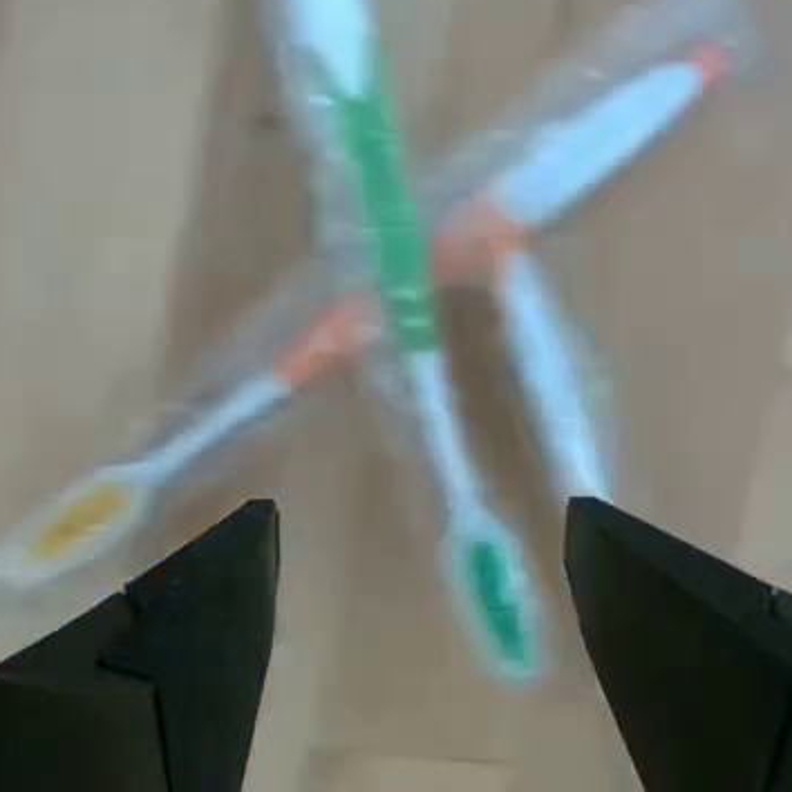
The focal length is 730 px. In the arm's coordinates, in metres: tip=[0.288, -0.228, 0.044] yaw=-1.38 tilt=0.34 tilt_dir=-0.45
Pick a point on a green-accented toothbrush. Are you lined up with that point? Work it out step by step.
Green-accented toothbrush: at (376, 166)
Going straight down, the gripper lands at: (352, 468)
Offset right in the picture ≈ 0.003 m
Offset up in the picture ≈ 0.061 m
Picture right, in the arm's axes = (cos(yaw), sin(yaw)) = (cos(-1.38), sin(-1.38)) = (0.190, -0.982)
Picture up, in the arm's axes = (-sin(yaw), cos(yaw)) = (0.982, 0.190)
Move = offset right · picture right + offset up · picture up = 0.003 · (0.190, -0.982) + 0.061 · (0.982, 0.190) = (0.060, 0.009) m
Target = tip + move = (0.288, -0.228) + (0.060, 0.009) = (0.348, -0.219) m
Distance to move = √(0.060² + 0.009²) = 0.061 m
Lined up (within 0.02 m)? 0.061 ≥ 0.02, so no
